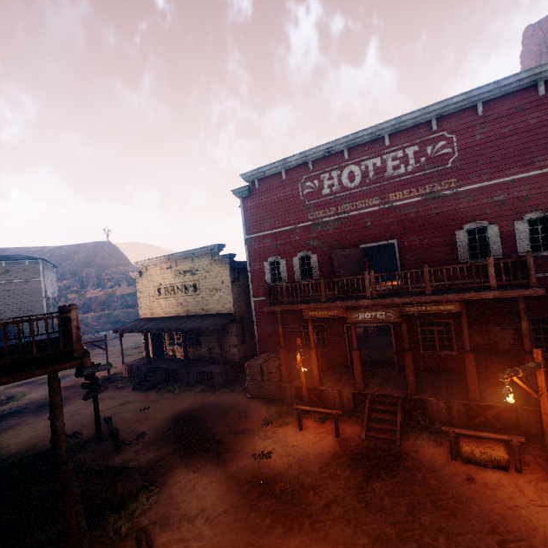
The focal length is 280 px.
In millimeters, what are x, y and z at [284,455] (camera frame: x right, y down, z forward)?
(378, 6255, 9545)

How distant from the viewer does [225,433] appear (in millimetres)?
11491

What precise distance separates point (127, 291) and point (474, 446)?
193 feet

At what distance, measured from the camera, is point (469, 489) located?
23.7 feet

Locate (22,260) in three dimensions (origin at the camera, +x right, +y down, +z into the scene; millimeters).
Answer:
(-25686, -1393, 28502)

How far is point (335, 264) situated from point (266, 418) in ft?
25.6

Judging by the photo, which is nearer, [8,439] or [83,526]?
[83,526]

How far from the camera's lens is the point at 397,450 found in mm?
9096

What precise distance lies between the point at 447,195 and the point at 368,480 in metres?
11.5

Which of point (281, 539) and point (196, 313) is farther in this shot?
point (196, 313)

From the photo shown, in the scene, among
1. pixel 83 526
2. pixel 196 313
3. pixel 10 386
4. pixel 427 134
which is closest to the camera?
pixel 83 526

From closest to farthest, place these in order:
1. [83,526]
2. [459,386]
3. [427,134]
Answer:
[83,526], [459,386], [427,134]

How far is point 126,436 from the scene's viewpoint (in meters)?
12.2

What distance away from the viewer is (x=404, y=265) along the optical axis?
1328cm

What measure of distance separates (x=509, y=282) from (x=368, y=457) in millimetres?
7247

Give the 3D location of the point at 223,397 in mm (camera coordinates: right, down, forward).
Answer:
(-2778, 6775, 15227)

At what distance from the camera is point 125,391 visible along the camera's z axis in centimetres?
1811

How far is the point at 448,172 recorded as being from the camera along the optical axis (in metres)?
12.3

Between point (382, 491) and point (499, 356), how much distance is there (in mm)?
7371

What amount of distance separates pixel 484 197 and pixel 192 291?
17.7 m

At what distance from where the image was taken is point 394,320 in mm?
10550

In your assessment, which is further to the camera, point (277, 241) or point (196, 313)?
point (196, 313)

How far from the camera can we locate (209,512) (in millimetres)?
7494
